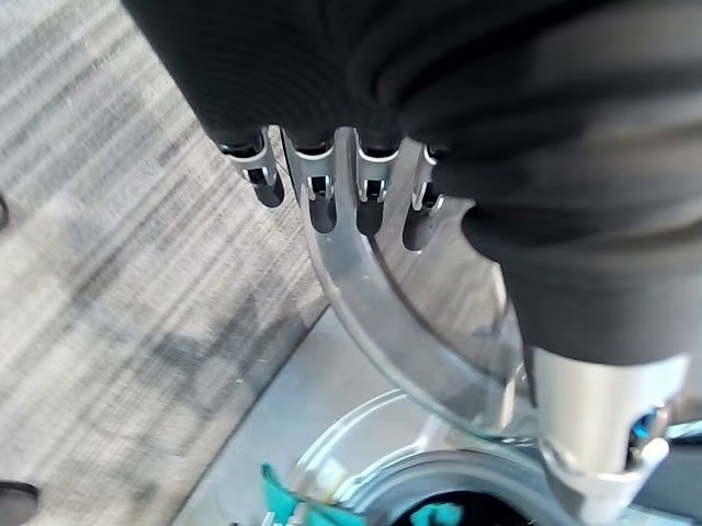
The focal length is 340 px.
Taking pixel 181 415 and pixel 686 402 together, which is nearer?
pixel 686 402

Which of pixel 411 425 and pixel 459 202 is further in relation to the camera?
pixel 411 425

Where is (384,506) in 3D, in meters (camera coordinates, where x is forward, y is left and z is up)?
(0.341, -0.025, -0.222)

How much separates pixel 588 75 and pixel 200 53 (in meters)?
0.066

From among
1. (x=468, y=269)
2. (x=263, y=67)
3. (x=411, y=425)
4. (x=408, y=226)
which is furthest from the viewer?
(x=411, y=425)

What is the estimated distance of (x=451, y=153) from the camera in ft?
0.204

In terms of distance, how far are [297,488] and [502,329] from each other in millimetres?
287

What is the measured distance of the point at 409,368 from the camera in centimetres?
21.1

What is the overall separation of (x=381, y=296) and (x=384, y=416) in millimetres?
219

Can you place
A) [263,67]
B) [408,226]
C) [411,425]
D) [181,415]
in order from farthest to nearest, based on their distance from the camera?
[181,415], [411,425], [408,226], [263,67]

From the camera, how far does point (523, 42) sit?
4.2 cm

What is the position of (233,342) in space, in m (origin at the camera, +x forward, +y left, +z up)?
(0.519, 0.190, -0.091)

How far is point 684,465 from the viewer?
217 mm

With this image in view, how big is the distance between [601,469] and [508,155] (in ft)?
0.307

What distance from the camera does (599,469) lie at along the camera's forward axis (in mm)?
95

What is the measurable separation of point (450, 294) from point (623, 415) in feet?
0.478

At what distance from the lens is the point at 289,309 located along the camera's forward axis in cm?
56.7

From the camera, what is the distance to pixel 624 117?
44 millimetres

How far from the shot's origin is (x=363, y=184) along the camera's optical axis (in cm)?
13.5

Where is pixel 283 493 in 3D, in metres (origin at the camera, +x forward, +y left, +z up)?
(0.372, 0.082, -0.229)

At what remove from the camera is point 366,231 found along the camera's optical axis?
16.0 cm

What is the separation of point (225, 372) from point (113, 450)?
0.540 ft

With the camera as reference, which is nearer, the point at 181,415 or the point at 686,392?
the point at 686,392
